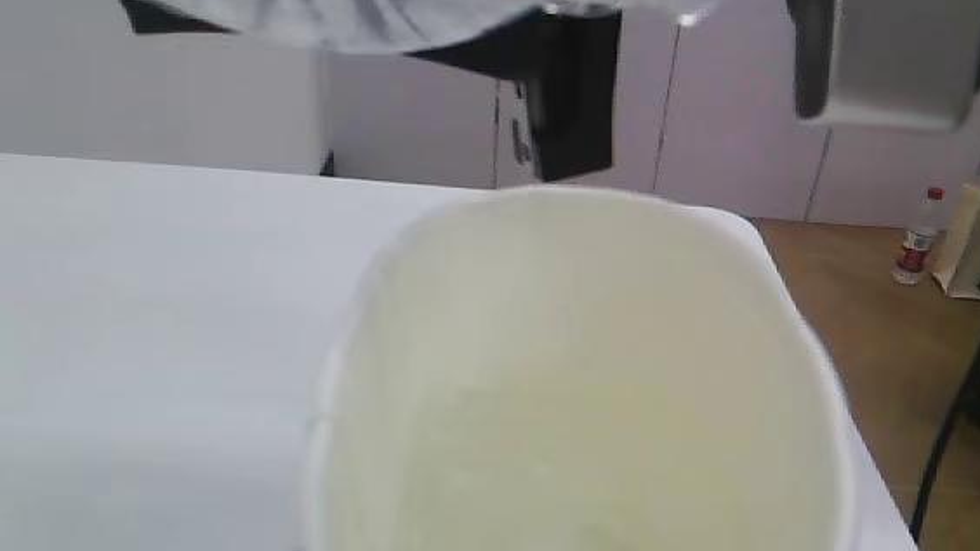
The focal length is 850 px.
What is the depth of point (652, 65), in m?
2.07
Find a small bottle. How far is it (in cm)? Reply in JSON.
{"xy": [909, 270], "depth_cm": 216.1}
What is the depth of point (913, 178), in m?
2.30
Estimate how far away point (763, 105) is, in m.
2.16
